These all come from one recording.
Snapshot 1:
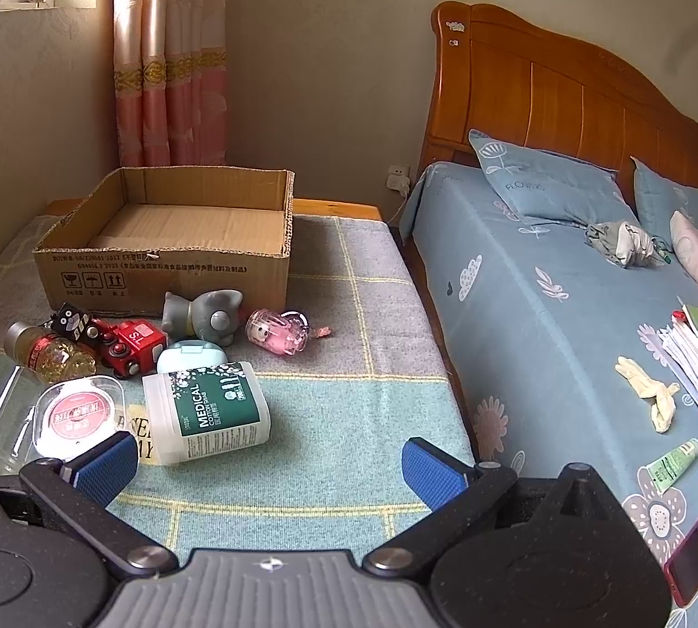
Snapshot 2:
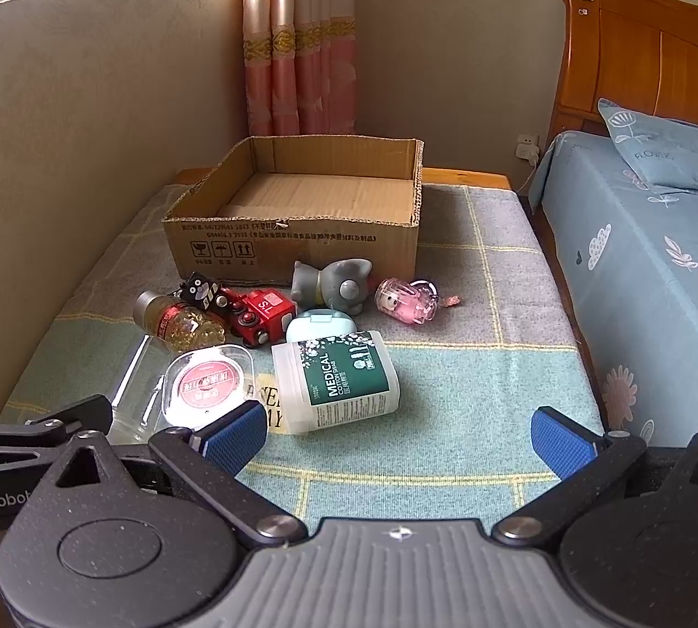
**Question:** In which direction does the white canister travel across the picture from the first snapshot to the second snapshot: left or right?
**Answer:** right

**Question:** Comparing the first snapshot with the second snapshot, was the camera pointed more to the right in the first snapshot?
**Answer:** yes

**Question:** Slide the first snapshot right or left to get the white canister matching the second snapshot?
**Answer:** right

